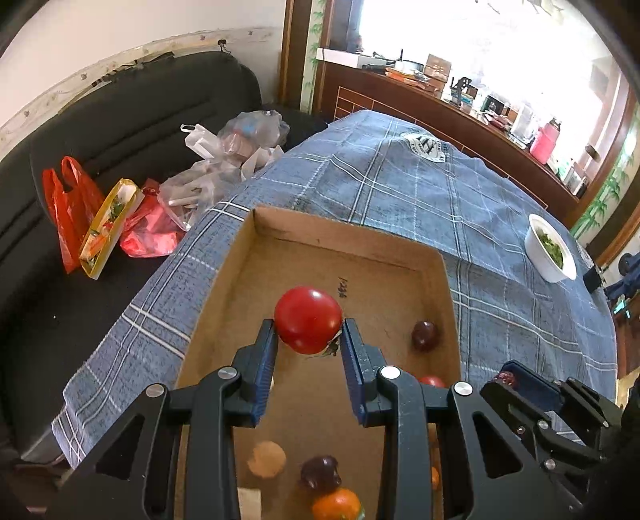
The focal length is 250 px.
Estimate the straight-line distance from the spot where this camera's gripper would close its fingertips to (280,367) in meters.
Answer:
0.07

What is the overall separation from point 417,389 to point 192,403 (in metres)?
0.08

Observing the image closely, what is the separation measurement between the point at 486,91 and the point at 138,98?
1.28m

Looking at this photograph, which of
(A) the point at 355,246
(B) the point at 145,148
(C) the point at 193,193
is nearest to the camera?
(A) the point at 355,246

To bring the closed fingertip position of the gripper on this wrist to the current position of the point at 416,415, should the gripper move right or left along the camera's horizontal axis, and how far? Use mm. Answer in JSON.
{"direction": "right", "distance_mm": 32}

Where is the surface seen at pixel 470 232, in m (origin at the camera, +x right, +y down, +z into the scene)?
(0.251, -0.045, 0.319)

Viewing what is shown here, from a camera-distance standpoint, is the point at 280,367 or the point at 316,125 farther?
the point at 316,125

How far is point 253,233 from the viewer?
245 mm

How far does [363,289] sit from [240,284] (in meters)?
0.12

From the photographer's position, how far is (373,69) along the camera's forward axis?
710 millimetres

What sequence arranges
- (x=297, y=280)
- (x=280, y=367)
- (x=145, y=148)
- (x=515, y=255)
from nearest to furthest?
1. (x=280, y=367)
2. (x=297, y=280)
3. (x=515, y=255)
4. (x=145, y=148)

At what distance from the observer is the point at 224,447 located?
0.05m

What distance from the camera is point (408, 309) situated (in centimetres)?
23.0

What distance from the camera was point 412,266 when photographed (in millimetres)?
256

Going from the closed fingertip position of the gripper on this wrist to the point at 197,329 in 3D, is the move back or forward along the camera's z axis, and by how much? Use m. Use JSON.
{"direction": "forward", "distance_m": 0.025}

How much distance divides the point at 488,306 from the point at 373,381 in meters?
0.27

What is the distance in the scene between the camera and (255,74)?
1.02 m

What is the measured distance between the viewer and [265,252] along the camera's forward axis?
0.807 ft

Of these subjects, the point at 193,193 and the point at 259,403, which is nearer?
the point at 259,403

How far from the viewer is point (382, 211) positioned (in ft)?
1.04

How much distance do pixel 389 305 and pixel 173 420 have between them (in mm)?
210

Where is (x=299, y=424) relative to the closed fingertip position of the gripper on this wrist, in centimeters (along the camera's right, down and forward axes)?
(-0.6, 8.7, 2.6)

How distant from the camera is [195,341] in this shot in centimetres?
15.3

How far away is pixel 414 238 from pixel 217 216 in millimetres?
237

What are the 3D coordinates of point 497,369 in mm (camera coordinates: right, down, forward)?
(214, 121, 197)

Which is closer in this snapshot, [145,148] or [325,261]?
[325,261]

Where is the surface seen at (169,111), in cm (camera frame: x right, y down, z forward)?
(-52.7, -57.5, 70.3)
